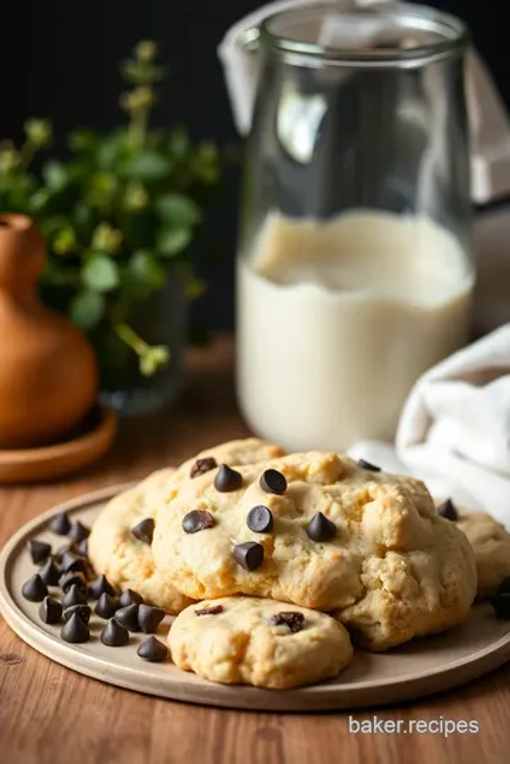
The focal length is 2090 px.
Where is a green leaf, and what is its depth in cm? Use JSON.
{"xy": [149, 166], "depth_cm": 93.2}
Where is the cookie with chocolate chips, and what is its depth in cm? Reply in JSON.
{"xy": [322, 545], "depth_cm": 72.5}
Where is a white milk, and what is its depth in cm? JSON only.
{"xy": [343, 324], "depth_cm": 87.5}
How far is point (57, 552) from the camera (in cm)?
78.8
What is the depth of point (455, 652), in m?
0.723
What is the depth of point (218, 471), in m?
0.744
